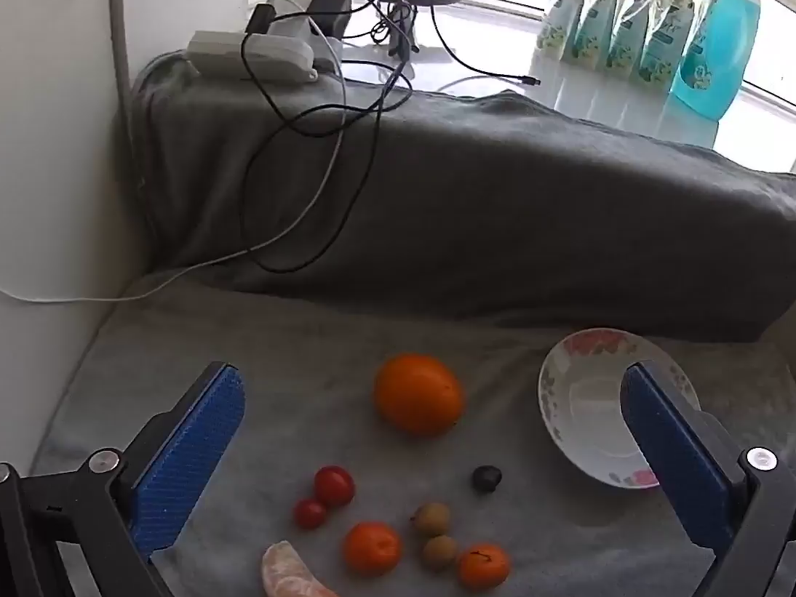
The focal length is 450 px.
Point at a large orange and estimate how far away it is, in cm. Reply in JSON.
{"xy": [420, 399], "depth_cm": 34.7}
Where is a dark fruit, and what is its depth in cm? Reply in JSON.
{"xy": [484, 478], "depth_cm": 32.2}
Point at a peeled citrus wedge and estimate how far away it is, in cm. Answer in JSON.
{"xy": [298, 596], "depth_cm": 21.8}
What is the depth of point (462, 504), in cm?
30.7
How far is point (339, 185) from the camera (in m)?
0.411
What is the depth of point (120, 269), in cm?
40.0
